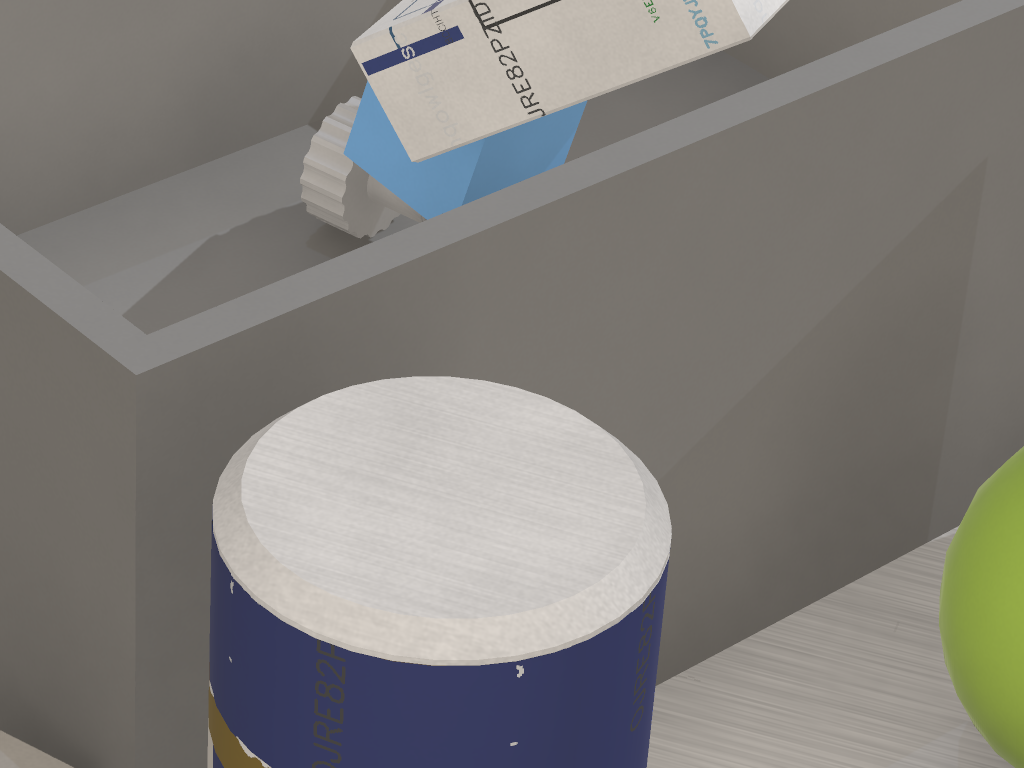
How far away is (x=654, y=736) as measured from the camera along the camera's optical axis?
2.204ft

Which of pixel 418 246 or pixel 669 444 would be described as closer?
pixel 418 246

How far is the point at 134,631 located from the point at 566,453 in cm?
8.4

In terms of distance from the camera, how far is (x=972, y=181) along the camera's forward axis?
675 millimetres

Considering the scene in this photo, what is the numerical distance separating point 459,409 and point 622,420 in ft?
0.323

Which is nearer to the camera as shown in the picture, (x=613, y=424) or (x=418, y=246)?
(x=418, y=246)

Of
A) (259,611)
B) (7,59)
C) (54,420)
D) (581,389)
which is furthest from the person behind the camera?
(7,59)

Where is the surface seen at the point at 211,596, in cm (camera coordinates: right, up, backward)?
(-4.3, -3.1, -52.8)

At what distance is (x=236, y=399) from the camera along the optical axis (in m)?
0.565

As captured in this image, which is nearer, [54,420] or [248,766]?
[248,766]

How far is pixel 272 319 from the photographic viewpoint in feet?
1.844

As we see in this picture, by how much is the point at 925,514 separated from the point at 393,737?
0.768ft

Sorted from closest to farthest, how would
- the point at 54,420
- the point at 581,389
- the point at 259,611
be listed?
the point at 259,611 → the point at 54,420 → the point at 581,389

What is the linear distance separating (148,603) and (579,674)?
0.093 metres

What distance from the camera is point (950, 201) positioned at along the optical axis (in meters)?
0.673

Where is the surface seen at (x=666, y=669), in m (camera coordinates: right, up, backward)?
(0.029, -0.053, -0.683)

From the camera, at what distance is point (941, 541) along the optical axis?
0.726m

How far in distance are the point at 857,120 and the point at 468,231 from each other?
0.295 feet

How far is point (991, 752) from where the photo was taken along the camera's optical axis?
67.4 centimetres

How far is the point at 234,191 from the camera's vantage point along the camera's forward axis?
0.811 m

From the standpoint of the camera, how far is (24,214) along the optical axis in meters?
0.789

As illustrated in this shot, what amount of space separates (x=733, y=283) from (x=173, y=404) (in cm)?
12.4

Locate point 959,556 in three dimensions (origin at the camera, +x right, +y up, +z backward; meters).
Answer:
(0.079, -0.030, -0.647)
